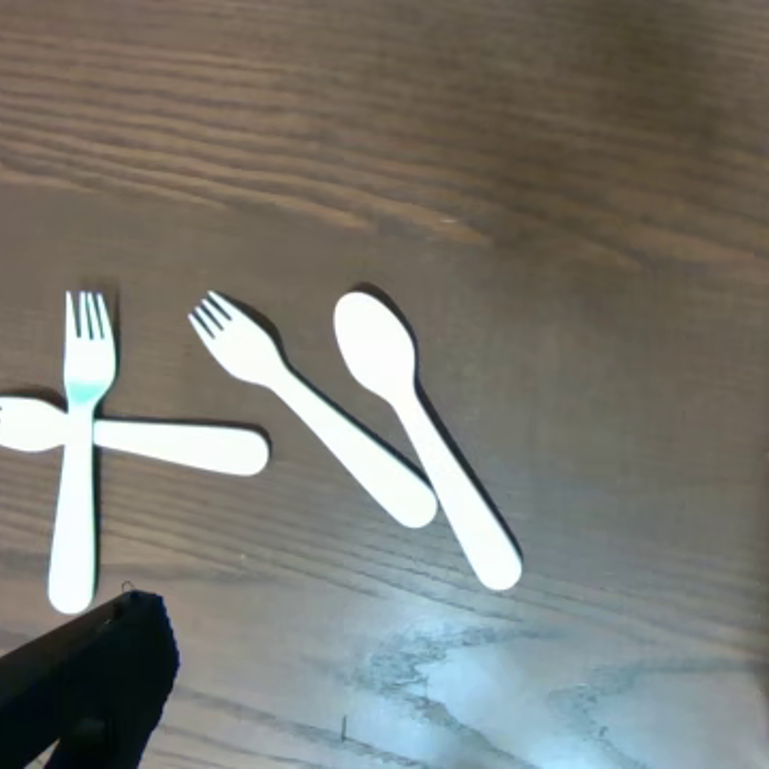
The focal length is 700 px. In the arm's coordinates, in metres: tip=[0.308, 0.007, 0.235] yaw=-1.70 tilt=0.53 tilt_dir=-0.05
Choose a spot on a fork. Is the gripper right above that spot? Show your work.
Fork: pixel (236, 338)
Going straight down, the gripper lands at: (504, 489)
Error right in the picture ≈ -0.135 m
Error up in the picture ≈ 0.073 m
Picture right, in the arm's axes = (cos(yaw), sin(yaw)) = (cos(-1.70), sin(-1.70)) = (-0.129, -0.992)
Picture up, in the arm's axes = (-sin(yaw), cos(yaw)) = (0.992, -0.129)
Move = error right × picture right + error up × picture up = -0.135 × (-0.129, -0.992) + 0.073 × (0.992, -0.129) = (0.090, 0.125) m
Target = tip + move = (0.308, 0.007) + (0.090, 0.125) = (0.398, 0.132) m
Length of the move = √(0.090² + 0.125²) = 0.154 m
Lined up (within 0.02 m)? 0.154 ≥ 0.02, so no
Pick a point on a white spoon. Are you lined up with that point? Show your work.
White spoon: pixel (374, 338)
Going straight down, the gripper lands at: (504, 489)
Error right in the picture ≈ -0.064 m
Error up in the picture ≈ 0.073 m
Picture right, in the arm's axes = (cos(yaw), sin(yaw)) = (cos(-1.70), sin(-1.70)) = (-0.129, -0.992)
Picture up, in the arm's axes = (-sin(yaw), cos(yaw)) = (0.992, -0.129)
Move = error right × picture right + error up × picture up = -0.064 × (-0.129, -0.992) + 0.073 × (0.992, -0.129) = (0.081, 0.054) m
Target = tip + move = (0.308, 0.007) + (0.081, 0.054) = (0.389, 0.061) m
Length of the move = √(0.081² + 0.054²) = 0.097 m
Lined up (within 0.02 m)? 0.097 ≥ 0.02, so no
